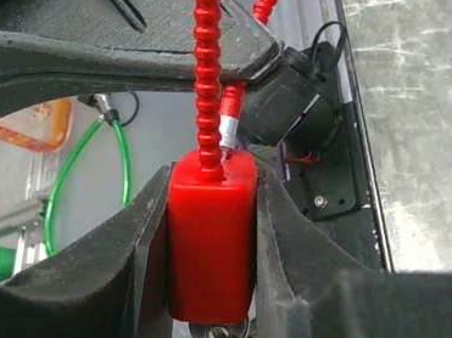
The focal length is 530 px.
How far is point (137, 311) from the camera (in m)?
0.083
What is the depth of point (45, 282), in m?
0.068
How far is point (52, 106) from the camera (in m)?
0.830
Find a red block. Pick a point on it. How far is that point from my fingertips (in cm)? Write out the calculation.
Where the fingertips would meet: pixel (219, 177), depth ~ 14.9 cm
Red block: pixel (210, 207), depth ~ 11.3 cm
Forward = object depth - fingertip depth = 11.3 - 14.9 = -3.6 cm
Right of the fingertips ~ -0.1 cm
Down from the fingertips ~ 0.2 cm
Total distance = sqrt(forward**2 + right**2 + down**2) = sqrt((-3.6)**2 + (-0.1)**2 + 0.2**2) = 3.6 cm
